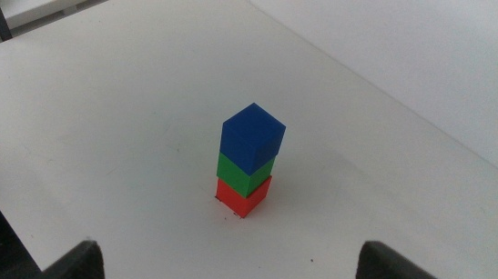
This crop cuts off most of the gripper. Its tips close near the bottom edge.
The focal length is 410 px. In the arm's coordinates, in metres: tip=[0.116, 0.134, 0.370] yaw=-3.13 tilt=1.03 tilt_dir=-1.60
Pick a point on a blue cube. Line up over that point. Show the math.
Blue cube: pixel (253, 131)
Spot straight below the gripper: below the picture
Gap right in the picture ≈ 0.055 m
Gap up in the picture ≈ 0.245 m
Picture right, in the arm's axes = (cos(yaw), sin(yaw)) = (cos(-3.13), sin(-3.13)) = (-1.000, -0.012)
Picture up, in the arm's axes = (-sin(yaw), cos(yaw)) = (0.012, -1.000)
Move = gap right × picture right + gap up × picture up = 0.055 × (-1.000, -0.012) + 0.245 × (0.012, -1.000) = (-0.052, -0.246) m
New position = tip + move = (0.116, 0.134) + (-0.052, -0.246) = (0.064, -0.112) m
Distance to move = √((-0.052)² + (-0.246)²) = 0.251 m
Lined up before moving (within 0.02 m)? 0.251 ≥ 0.02, so no
